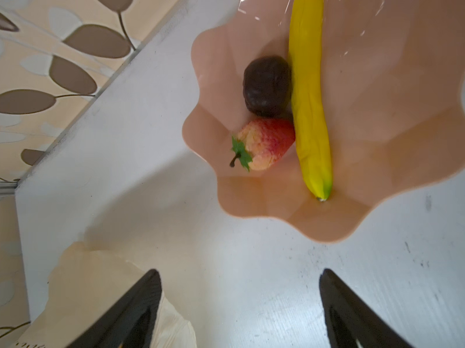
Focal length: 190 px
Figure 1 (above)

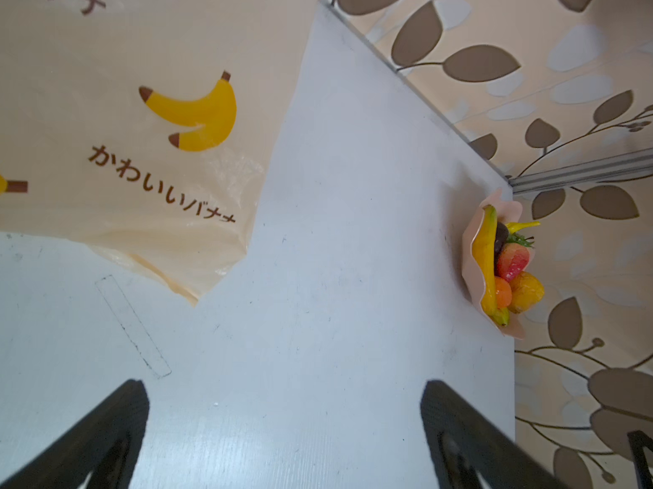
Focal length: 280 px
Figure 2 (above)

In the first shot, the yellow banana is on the right.
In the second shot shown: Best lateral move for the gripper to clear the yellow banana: right.
